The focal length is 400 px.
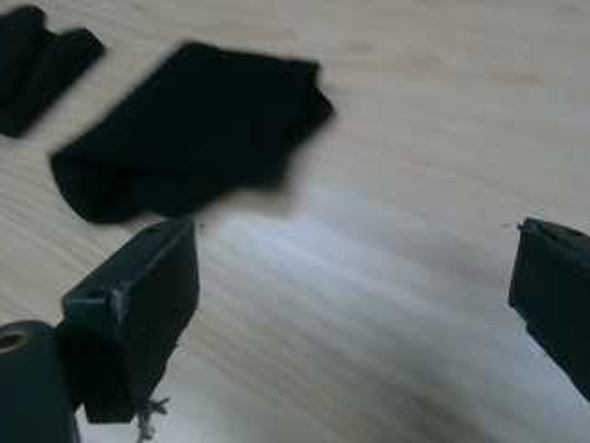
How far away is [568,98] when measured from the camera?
0.176 m

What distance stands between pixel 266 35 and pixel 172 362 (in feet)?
0.630

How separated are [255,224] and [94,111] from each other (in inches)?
5.19

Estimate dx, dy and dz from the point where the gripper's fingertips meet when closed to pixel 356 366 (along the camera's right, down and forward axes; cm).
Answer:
(0.6, 4.2, 2.1)

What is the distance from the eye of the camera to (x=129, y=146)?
18.5cm

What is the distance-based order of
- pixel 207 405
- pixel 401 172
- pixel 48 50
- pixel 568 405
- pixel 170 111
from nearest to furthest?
pixel 568 405 < pixel 207 405 < pixel 401 172 < pixel 170 111 < pixel 48 50

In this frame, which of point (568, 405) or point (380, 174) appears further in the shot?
point (380, 174)

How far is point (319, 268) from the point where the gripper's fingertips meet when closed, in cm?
4.5

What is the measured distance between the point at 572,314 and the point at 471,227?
3.19 inches

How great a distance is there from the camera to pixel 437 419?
12.0 centimetres

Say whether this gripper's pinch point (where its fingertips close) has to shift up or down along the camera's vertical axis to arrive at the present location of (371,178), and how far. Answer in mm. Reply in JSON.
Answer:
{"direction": "up", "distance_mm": 25}

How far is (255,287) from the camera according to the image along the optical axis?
0.156m

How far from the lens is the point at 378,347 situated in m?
0.135

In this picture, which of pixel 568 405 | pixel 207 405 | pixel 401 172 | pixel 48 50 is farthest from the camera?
pixel 48 50

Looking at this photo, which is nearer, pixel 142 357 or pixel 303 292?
pixel 142 357

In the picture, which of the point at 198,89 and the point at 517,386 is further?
the point at 198,89

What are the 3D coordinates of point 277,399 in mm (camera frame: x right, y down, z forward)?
(-6, 59, 132)

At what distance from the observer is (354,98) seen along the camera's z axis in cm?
20.1

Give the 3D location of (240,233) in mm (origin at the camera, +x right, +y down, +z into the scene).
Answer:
(-23, 5, 170)

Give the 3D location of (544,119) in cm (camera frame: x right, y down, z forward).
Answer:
(11.2, -4.6, 17.3)

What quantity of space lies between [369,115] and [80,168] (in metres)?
0.135

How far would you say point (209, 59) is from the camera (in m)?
0.207

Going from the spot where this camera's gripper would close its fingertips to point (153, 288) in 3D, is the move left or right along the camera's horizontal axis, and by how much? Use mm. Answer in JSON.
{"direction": "left", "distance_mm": 41}

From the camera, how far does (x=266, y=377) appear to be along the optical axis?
13.7 cm

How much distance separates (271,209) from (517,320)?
0.102 m

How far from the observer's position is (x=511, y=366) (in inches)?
4.87

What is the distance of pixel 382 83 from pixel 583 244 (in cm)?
14.7
